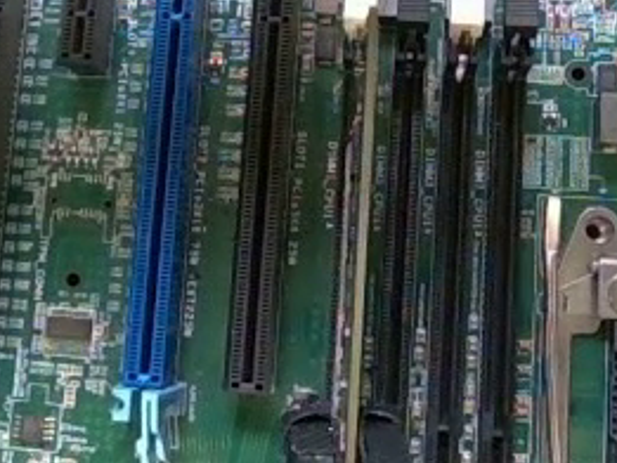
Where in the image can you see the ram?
(355,218)

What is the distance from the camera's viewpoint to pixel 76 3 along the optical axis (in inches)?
7.58

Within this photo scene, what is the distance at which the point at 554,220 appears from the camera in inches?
7.46

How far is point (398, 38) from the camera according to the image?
0.602 feet

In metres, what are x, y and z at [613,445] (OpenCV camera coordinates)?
(0.059, 0.041, 0.185)

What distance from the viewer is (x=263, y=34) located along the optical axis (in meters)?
0.189

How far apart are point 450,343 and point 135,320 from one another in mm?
62

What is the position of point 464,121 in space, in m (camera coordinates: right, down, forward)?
(0.032, -0.022, 0.190)

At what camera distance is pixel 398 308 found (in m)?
0.188

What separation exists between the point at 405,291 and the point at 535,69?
0.177 feet

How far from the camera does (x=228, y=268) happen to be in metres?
0.195

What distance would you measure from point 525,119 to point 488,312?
4.1cm

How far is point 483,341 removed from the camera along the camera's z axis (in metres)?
0.187

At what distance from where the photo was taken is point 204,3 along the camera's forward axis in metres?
0.198

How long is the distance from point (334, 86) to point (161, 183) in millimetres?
42

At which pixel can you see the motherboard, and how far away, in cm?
[57, 218], 19.8 cm
